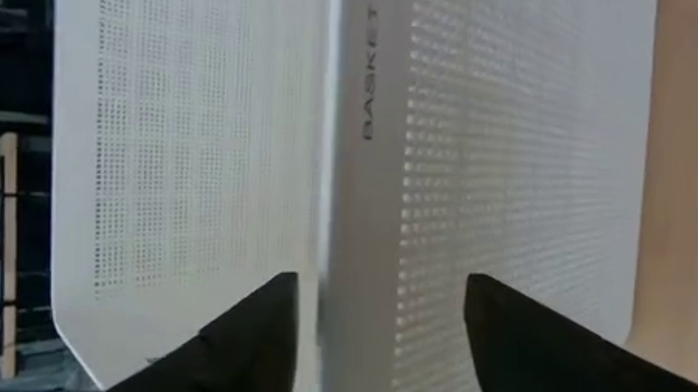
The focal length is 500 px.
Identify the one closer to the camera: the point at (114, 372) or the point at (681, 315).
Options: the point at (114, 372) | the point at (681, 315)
the point at (114, 372)
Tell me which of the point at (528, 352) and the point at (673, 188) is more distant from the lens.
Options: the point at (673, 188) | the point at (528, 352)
the point at (673, 188)
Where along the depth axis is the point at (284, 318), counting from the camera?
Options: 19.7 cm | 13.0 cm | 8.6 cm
8.6 cm
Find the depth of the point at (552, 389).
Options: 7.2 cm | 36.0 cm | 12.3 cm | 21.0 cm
7.2 cm
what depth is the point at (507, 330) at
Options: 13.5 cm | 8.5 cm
8.5 cm
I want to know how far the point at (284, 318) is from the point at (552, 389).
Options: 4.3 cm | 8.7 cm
4.3 cm
